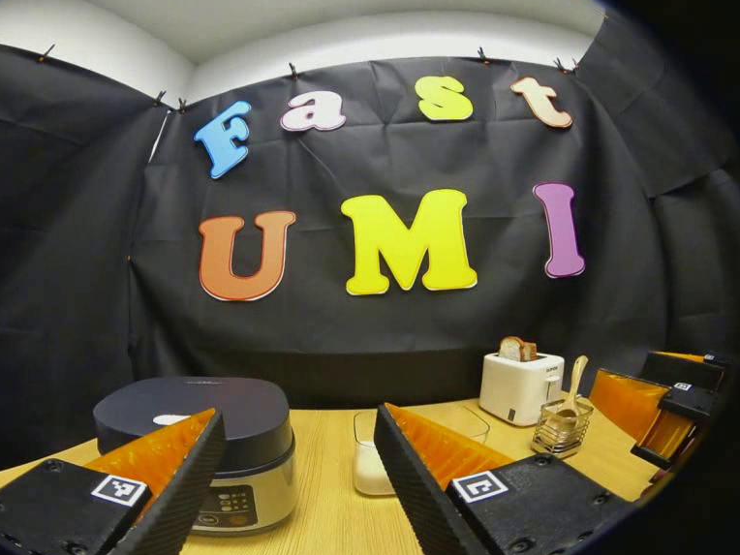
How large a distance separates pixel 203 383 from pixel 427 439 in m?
0.317

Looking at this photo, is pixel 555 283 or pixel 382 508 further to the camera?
pixel 555 283

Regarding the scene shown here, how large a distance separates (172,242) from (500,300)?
97.8cm

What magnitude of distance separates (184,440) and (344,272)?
2.211 ft

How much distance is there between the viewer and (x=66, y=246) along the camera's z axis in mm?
569

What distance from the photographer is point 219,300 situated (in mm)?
782

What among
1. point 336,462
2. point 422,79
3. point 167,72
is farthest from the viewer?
point 167,72

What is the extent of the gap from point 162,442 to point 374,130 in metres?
0.932

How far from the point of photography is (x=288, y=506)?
0.708ft

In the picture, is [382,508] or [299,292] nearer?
[382,508]

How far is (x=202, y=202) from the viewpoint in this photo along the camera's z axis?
882 mm

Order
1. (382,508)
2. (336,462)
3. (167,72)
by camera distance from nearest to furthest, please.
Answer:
(382,508) < (336,462) < (167,72)

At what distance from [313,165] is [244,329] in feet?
1.871

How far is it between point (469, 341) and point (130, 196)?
121.4 cm

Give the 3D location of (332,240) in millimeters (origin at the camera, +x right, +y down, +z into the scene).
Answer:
(-94, -108, 784)

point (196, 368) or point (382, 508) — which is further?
point (196, 368)

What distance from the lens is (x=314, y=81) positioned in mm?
898

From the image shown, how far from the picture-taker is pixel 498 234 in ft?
2.368

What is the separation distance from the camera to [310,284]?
0.769 m

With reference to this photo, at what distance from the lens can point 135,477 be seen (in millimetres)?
59

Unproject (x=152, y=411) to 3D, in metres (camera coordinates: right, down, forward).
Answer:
(-0.192, 0.143, 0.204)

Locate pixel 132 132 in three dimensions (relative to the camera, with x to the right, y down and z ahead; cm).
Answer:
(-87.1, -66.5, 79.0)

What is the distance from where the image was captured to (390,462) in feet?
0.377
